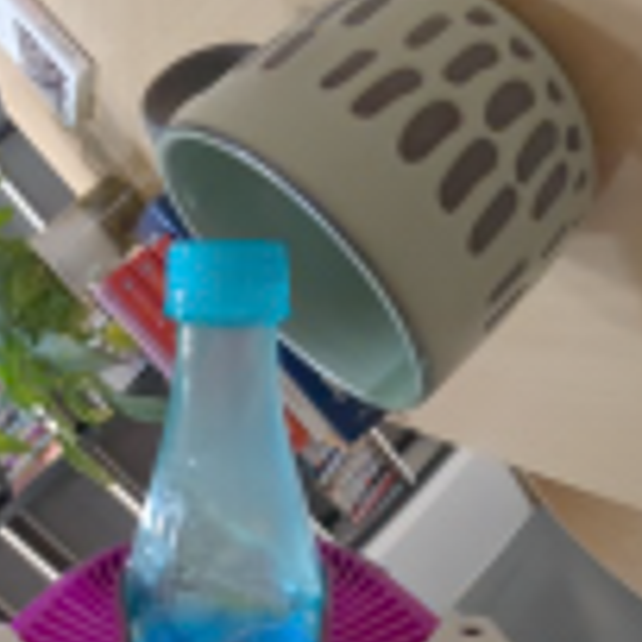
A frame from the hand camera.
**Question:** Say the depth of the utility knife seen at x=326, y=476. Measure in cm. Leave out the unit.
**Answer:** Not visible.

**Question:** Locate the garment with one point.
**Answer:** No garment in this image.

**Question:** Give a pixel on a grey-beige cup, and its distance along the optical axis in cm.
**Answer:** x=393, y=141, 10.2 centimeters

